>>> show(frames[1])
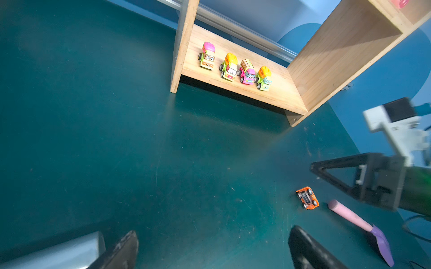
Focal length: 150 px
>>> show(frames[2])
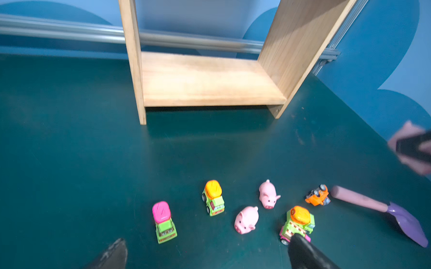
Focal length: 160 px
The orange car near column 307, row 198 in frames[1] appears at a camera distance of 32.8 cm.
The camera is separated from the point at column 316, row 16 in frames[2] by 38.8 cm.
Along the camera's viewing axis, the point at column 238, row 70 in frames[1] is 38.1 cm out.
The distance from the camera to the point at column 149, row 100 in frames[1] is 30.8 cm.
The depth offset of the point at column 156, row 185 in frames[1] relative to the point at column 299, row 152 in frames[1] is -21.3 cm.
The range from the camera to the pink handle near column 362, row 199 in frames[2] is 35.7 cm.
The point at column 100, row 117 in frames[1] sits 24.8 cm from the camera.
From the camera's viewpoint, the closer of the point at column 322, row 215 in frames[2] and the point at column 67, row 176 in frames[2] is the point at column 67, row 176 in frames[2].
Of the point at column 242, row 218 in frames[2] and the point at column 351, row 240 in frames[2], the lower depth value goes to the point at column 242, row 218 in frames[2].
